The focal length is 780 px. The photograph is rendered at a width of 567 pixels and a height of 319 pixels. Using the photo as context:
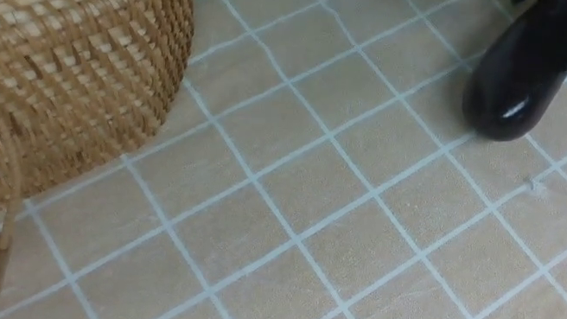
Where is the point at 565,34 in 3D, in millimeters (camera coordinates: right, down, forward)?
(153, -68, 413)

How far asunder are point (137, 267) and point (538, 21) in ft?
0.807

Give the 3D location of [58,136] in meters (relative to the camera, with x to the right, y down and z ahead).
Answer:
(-0.096, -0.010, 0.342)

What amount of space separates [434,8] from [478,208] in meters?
0.135

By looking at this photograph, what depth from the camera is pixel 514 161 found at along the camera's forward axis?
419 mm

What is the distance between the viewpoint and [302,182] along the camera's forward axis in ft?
1.314

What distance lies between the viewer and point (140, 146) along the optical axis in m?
0.398

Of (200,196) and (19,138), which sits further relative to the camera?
(200,196)

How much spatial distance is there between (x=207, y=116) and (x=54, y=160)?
0.089 metres

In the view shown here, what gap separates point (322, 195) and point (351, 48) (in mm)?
97

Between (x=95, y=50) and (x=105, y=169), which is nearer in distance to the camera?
(x=95, y=50)

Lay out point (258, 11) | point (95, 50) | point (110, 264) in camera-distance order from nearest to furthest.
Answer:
1. point (95, 50)
2. point (110, 264)
3. point (258, 11)

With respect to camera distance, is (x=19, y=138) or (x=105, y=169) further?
(x=105, y=169)

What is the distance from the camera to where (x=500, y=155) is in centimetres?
42.0

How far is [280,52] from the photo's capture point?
440 millimetres

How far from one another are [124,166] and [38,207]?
0.044 metres

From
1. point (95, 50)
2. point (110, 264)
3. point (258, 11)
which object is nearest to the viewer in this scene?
point (95, 50)

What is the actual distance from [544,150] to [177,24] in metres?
0.212

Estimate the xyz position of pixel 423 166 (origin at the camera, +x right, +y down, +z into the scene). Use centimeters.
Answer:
(7.4, 0.4, 41.2)

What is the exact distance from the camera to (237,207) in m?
0.390

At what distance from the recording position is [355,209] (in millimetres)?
396

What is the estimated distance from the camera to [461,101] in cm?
43.5

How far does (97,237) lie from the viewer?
1.234ft
